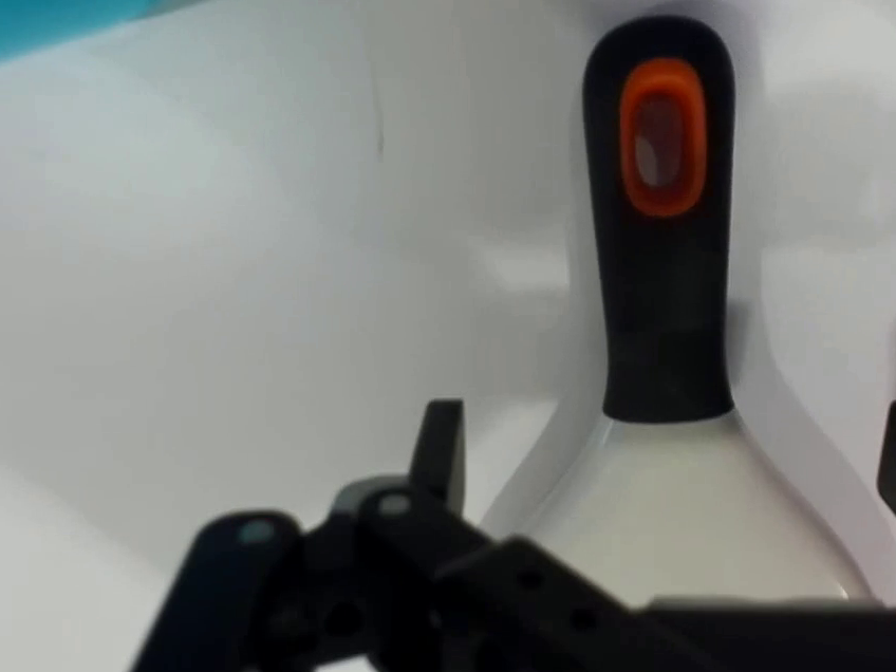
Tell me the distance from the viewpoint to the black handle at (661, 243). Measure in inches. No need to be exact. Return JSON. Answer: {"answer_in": 8}
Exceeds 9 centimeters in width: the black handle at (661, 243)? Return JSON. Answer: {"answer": false}
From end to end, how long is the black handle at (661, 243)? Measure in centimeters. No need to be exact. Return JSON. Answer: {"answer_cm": 11}
